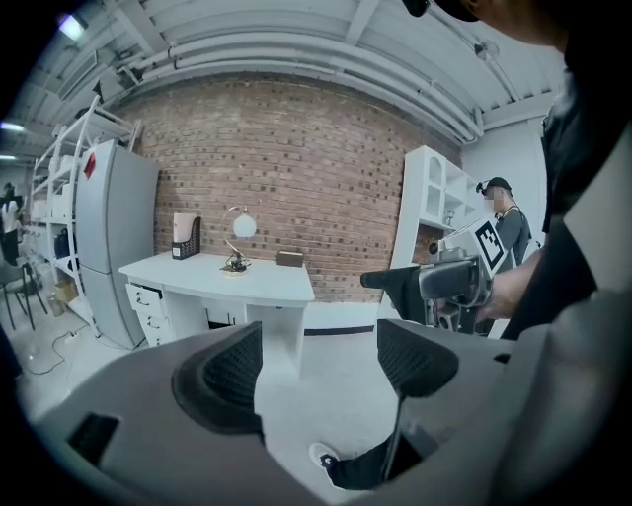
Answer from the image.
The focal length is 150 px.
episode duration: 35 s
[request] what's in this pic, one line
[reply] A wide-angle gripper view of an indoor space with furniture along a brick wall and people working on the right.
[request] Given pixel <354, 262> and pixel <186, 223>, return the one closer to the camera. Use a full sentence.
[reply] The nearer to the camera, of pixel <354, 262> and pixel <186, 223>, is pixel <186, 223>.
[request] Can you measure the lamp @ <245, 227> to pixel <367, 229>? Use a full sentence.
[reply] The direct distance between the lamp @ <245, 227> and pixel <367, 229> works out to 102.7 centimeters.
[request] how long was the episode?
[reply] 35 s
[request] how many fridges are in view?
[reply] There is one fridge.
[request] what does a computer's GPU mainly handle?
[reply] Graphics and parallel computation
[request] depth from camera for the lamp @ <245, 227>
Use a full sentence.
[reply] The depth of the lamp @ <245, 227> is 76.1 centimeters.
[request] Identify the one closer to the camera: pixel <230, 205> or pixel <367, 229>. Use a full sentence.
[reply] Between pixel <367, 229> and pixel <230, 205>, the nearer to the camera turns out to be pixel <230, 205>.
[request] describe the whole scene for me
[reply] A gripper's view of a room with a brick wall and exposed white pipes on the ceiling. A white desk stands against the wall, with a fridge and shelving on the left and a white cabinet on the right. People are on the right, and a handheld device with a black and white marker is in view.
